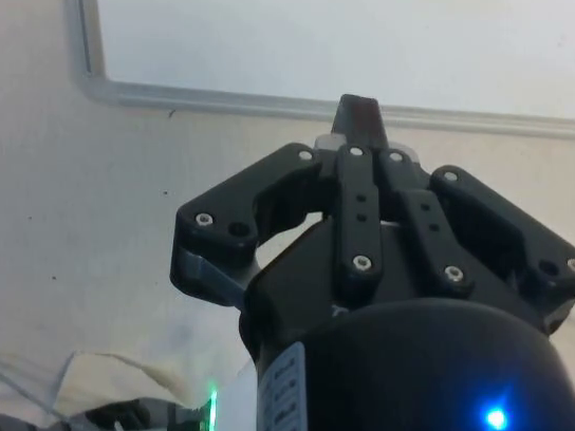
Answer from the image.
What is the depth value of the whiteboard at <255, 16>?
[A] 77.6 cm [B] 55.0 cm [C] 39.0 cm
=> [C]
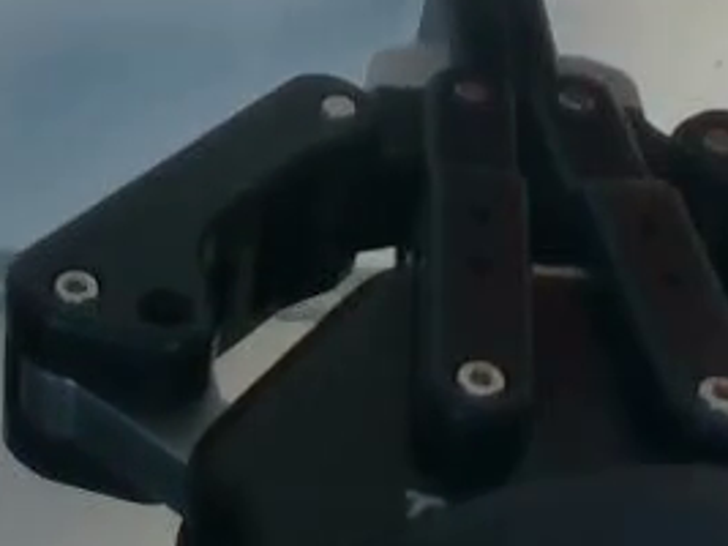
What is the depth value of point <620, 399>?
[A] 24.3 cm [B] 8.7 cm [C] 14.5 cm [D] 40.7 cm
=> [C]
